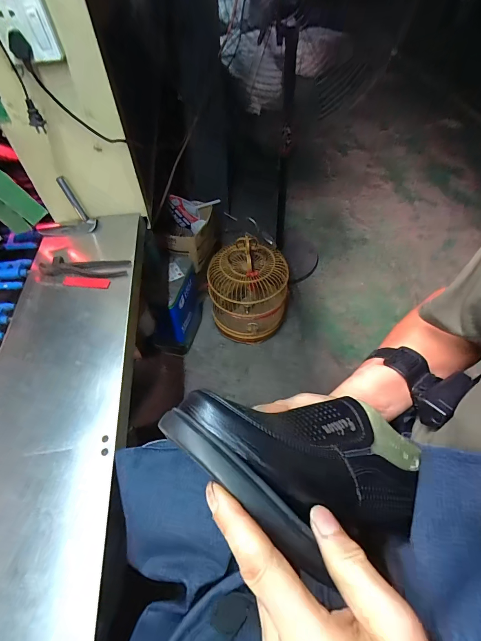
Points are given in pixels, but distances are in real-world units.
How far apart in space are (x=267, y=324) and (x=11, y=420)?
3.387ft

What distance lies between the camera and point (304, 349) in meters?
1.461

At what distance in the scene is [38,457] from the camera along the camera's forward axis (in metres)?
0.470

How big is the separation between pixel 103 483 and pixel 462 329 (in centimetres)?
49.6

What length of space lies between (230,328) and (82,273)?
2.756ft

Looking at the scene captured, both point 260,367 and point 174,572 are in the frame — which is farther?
point 260,367

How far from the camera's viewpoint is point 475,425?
25.2 centimetres

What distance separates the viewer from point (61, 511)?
1.421ft

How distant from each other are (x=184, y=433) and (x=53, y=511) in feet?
1.249

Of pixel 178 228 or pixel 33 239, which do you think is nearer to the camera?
pixel 33 239

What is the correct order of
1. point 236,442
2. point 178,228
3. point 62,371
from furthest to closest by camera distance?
point 178,228 > point 62,371 > point 236,442

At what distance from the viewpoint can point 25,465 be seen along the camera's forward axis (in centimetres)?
46.6

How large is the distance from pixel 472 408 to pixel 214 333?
129.0 cm

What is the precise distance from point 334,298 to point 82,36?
1.470 m

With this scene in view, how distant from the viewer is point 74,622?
1.211ft

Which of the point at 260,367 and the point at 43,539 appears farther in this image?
the point at 260,367

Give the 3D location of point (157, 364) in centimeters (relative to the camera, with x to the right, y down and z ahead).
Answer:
(-37.4, 20.0, 141.9)

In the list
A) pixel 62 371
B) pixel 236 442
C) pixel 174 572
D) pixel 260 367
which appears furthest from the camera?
pixel 260 367

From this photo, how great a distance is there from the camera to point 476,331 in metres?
0.318

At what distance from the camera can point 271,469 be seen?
0.197 m

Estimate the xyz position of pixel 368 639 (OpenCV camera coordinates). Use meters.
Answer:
(0.058, 0.146, 0.144)

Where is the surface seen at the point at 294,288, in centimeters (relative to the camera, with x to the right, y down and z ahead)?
(30.4, -18.0, 176.9)

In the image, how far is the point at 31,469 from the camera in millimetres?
462
